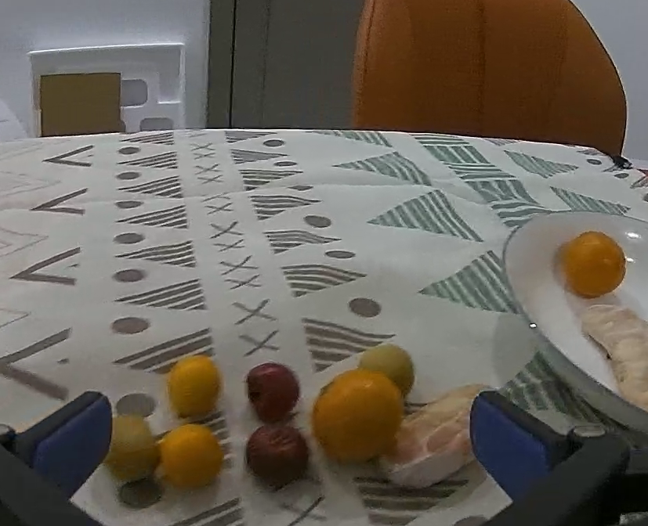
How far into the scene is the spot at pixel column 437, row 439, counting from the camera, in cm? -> Estimated at 23 cm.
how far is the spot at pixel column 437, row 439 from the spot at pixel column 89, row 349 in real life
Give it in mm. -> approx 165 mm
